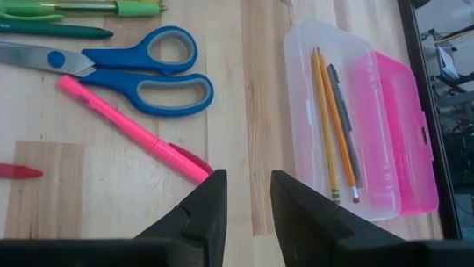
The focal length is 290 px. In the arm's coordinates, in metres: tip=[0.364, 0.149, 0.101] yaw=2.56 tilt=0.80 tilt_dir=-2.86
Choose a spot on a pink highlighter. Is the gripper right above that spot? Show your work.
Pink highlighter: at (135, 134)
Spot straight below the gripper: (146, 186)
Gap right in the image ≈ -0.013 m
Gap up in the image ≈ 0.036 m
Image right, in the arm's axes = (cos(yaw), sin(yaw)) = (cos(2.56), sin(2.56)) = (-0.836, 0.549)
Image up, in the arm's axes = (-sin(yaw), cos(yaw)) = (-0.549, -0.836)
Move = gap right * image right + gap up * image up = -0.013 * (-0.836, 0.549) + 0.036 * (-0.549, -0.836) = (-0.009, -0.037) m
Goal = tip + move = (0.364, 0.149) + (-0.009, -0.037) = (0.355, 0.112) m
Length of the move = sqrt((-0.009)^2 + (-0.037)^2) = 0.038 m
Lined up (within 0.02 m)? 0.038 >= 0.02, so no
